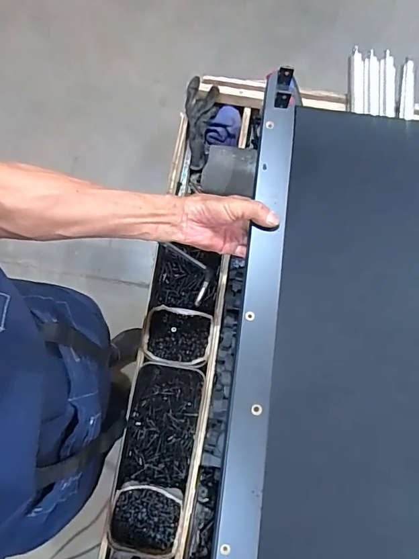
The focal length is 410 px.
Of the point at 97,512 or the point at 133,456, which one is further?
the point at 97,512

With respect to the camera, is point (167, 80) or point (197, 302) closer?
point (197, 302)

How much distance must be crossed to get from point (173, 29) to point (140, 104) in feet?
1.00

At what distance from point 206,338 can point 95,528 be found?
2.943ft

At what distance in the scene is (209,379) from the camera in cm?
73.9

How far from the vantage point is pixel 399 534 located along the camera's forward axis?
0.47 metres

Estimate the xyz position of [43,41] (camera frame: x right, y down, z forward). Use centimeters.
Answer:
(-65.7, -93.8, 163.0)

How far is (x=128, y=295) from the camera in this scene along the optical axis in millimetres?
1413

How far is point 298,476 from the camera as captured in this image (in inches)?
20.32

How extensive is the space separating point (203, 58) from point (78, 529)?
1697 millimetres

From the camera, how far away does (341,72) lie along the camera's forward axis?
166.7cm

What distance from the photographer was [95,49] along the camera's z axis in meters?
1.62

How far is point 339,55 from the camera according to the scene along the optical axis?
1648 mm

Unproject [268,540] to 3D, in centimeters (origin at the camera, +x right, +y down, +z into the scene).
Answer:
(6.9, 30.6, 48.3)

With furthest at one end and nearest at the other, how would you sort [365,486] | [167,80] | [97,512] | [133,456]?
1. [167,80]
2. [97,512]
3. [133,456]
4. [365,486]

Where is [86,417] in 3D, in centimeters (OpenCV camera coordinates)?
(-14.3, 16.0, 47.7)

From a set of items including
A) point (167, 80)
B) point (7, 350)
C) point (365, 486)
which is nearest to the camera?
point (7, 350)

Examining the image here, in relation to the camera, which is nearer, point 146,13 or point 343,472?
point 343,472

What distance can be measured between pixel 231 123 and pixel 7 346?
731 mm

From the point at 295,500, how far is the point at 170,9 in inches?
66.92

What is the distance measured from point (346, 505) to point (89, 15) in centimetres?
182.4

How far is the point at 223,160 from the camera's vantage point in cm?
58.2

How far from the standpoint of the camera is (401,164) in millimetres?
556
